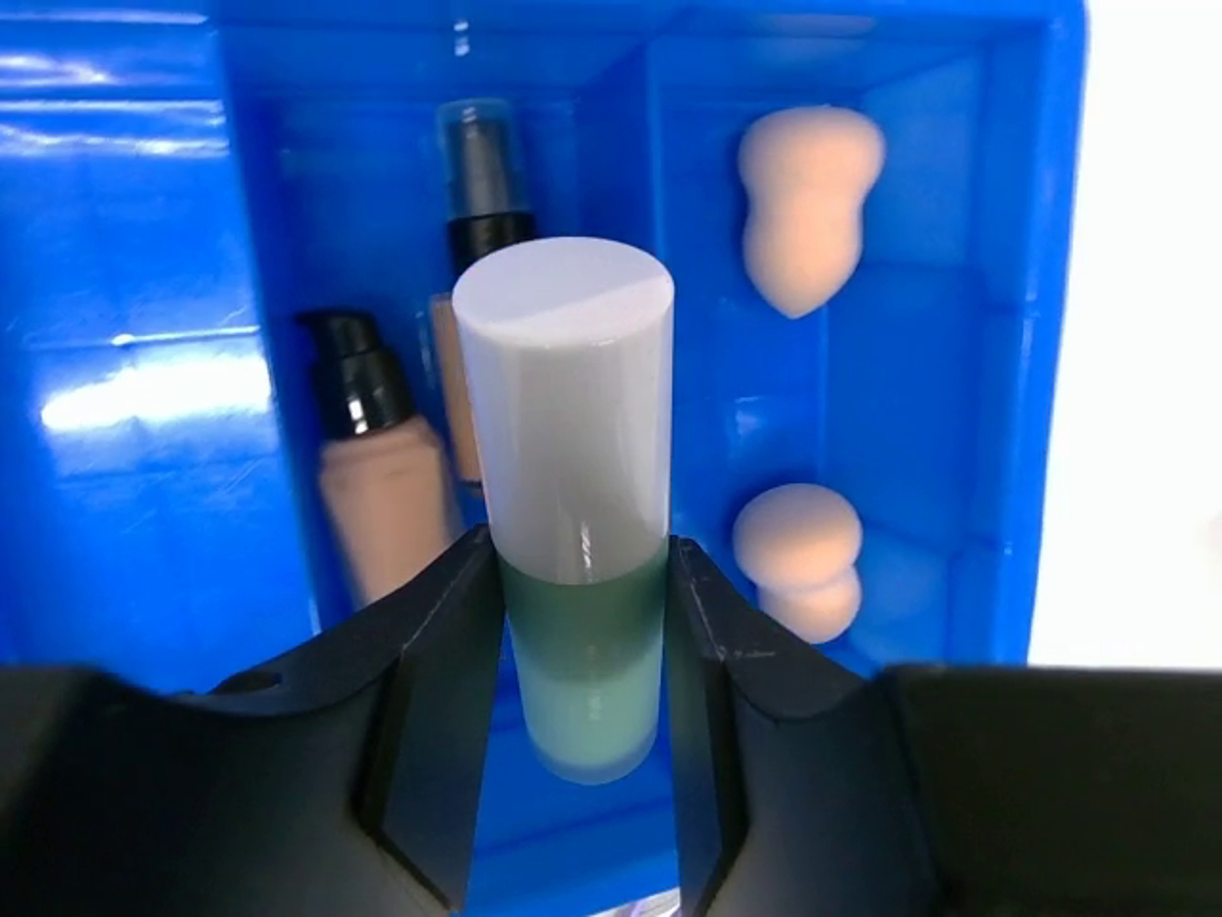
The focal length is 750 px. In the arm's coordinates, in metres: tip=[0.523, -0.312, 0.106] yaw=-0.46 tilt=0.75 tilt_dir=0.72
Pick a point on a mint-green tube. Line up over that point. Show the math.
Mint-green tube: at (568, 480)
Where the gripper would land: (580, 549)
Error right in the picture ≈ -0.013 m
Error up in the picture ≈ 0.022 m
Picture right, in the arm's axes = (cos(yaw), sin(yaw)) = (cos(-0.46), sin(-0.46)) = (0.896, -0.444)
Picture up, in the arm's axes = (-sin(yaw), cos(yaw)) = (0.444, 0.896)
Move = error right * picture right + error up * picture up = -0.013 * (0.896, -0.444) + 0.022 * (0.444, 0.896) = (-0.002, 0.025) m
Goal = tip + move = (0.523, -0.312) + (-0.002, 0.025) = (0.521, -0.287) m
Length of the move = sqrt((-0.002)^2 + 0.025^2) = 0.025 m
Lined up already (within 0.02 m)? 0.025 >= 0.02, so no
